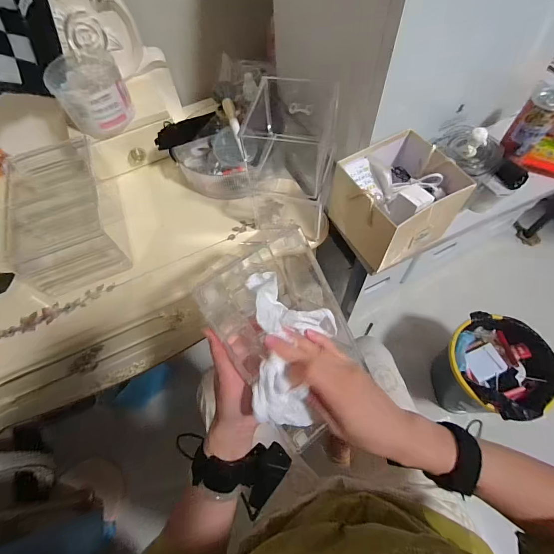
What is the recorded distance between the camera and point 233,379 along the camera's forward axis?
12.44 inches

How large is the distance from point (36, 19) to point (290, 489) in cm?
85.0

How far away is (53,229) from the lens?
0.544 metres

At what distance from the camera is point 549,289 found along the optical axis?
52.59 inches

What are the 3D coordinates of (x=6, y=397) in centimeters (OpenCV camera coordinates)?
(-47.9, 21.2, 56.0)

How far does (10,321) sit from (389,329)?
1.092 m

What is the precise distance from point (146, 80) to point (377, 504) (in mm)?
832

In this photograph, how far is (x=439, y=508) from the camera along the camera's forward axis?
48.3 centimetres

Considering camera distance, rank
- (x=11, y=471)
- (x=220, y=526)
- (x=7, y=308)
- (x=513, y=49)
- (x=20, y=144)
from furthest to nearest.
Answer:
(x=11, y=471) > (x=20, y=144) > (x=7, y=308) > (x=513, y=49) > (x=220, y=526)

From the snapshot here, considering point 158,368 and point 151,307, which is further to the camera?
point 158,368

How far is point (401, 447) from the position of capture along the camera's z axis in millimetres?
298

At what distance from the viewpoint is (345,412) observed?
0.969 feet

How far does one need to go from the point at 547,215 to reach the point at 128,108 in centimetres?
146.4

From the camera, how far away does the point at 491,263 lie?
1.426 metres

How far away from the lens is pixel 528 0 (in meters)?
0.421

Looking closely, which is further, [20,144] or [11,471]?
[11,471]

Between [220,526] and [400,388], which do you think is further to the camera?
[400,388]

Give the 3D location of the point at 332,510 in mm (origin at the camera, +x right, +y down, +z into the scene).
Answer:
(80, 337, 457)

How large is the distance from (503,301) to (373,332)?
0.726 meters

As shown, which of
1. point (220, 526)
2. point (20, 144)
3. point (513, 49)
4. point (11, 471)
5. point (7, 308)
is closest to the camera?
point (220, 526)

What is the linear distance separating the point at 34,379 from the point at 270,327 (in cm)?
52.3

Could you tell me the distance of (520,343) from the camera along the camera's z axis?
88.9cm

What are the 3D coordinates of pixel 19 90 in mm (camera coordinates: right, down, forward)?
(-425, -308, 523)
